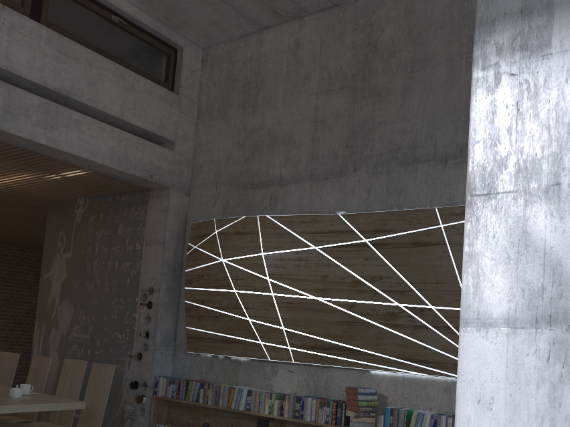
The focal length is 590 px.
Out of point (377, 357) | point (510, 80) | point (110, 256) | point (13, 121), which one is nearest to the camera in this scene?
point (510, 80)

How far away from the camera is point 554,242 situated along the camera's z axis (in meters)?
1.46

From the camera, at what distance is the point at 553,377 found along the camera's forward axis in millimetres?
1378

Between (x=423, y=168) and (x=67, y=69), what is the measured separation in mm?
3664

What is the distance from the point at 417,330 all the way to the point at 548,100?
386 centimetres

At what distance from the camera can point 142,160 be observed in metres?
6.83

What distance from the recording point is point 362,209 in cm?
582

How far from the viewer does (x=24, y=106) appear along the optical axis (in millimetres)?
5764

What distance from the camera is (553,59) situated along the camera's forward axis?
1.57 meters

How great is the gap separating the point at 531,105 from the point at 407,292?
12.7 feet

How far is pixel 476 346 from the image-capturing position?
151 centimetres

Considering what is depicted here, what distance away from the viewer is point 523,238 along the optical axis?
1505 mm

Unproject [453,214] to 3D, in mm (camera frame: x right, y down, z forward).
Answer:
(1496, 7, 5211)

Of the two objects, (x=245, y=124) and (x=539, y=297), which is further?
(x=245, y=124)

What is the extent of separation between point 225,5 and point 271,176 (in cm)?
191

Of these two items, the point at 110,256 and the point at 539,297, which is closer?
the point at 539,297

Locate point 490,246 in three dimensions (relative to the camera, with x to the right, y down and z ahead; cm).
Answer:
(55, 9, 155)

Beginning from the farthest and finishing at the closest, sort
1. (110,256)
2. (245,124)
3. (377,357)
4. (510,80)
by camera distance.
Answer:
1. (110,256)
2. (245,124)
3. (377,357)
4. (510,80)

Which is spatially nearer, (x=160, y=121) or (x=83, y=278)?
(x=160, y=121)

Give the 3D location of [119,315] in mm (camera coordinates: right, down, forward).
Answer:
(-2039, 1253, 7199)

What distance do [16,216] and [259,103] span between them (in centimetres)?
527

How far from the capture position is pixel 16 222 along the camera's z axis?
10.5 m

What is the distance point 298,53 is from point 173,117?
1.67 metres
